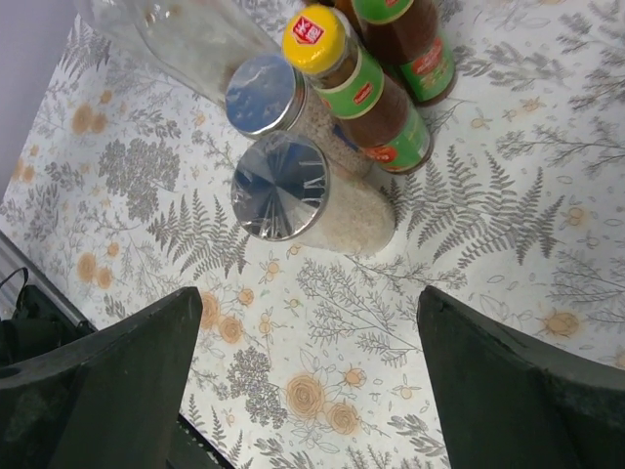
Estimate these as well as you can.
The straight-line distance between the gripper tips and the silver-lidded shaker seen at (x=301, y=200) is 10.8 centimetres.
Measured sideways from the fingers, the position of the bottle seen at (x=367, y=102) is 3.6 centimetres right.
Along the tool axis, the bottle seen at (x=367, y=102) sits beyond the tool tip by 15.0 centimetres.
